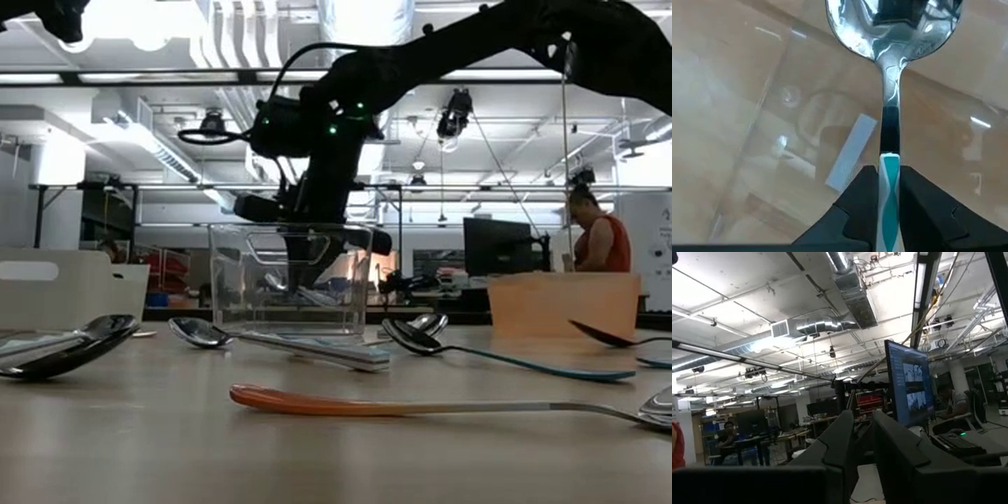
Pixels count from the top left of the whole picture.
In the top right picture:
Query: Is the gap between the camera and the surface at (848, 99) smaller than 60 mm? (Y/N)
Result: N
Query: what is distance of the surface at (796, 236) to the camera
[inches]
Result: About 6.4 in from the camera.
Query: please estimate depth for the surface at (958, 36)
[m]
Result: Somewhere near 0.138 m.
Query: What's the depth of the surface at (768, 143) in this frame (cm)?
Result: 16.5 cm from the camera.
